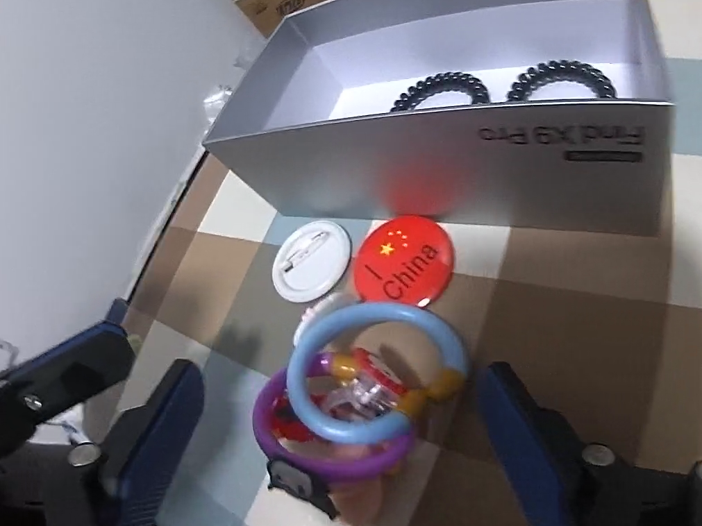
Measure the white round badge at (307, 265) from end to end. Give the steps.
Physical span: about 4.3 cm
Opposite edges: (284, 299), (337, 224)
Span in the image = sqrt((337 - 284)^2 + (299 - 224)^2) = 92 px
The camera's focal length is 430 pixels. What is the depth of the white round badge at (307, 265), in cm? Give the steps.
Distance = focal length * physical span / span in the image = 430 * 4.3 / 92 = 20.1 cm
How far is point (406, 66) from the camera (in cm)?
22.0
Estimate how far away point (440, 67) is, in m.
0.211
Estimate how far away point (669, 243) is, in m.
0.117
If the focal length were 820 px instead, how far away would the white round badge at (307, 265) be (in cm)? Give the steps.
Distance = focal length * physical span / span in the image = 820 * 4.3 / 92 = 38.3 cm
